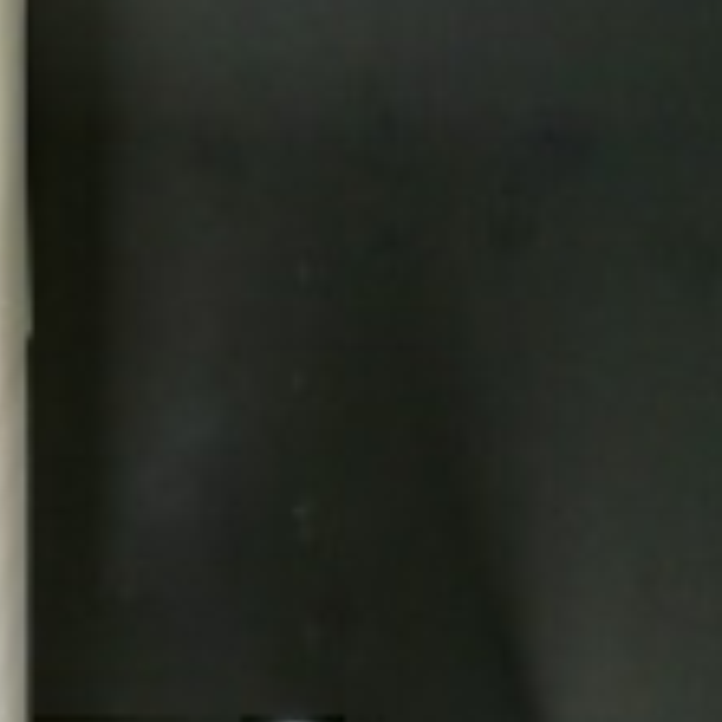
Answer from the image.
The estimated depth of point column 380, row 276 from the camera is 8 inches.
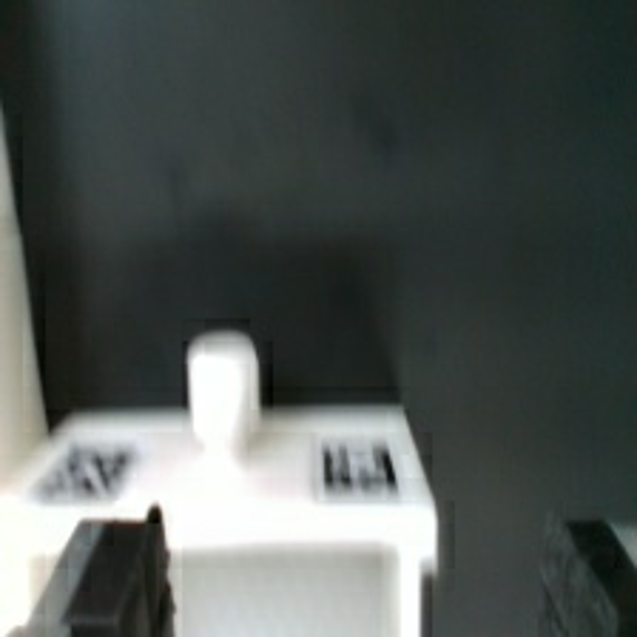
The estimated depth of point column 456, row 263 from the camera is 6 inches.
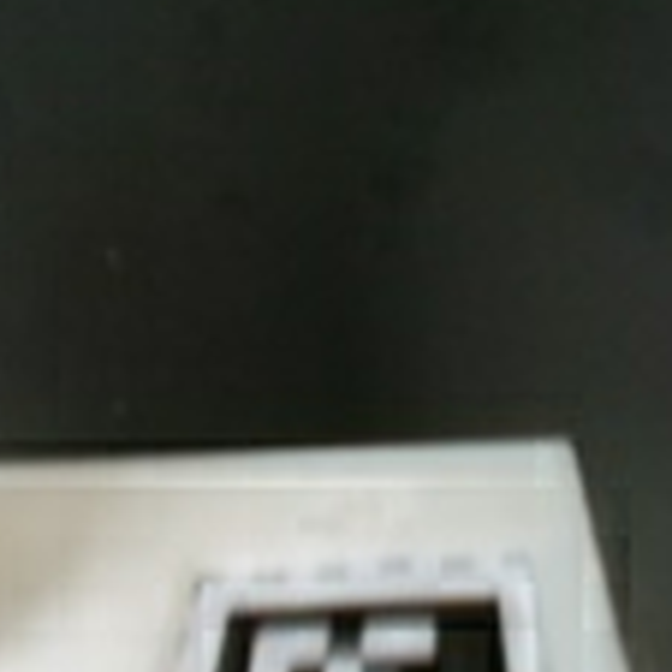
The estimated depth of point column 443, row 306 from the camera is 5 inches.
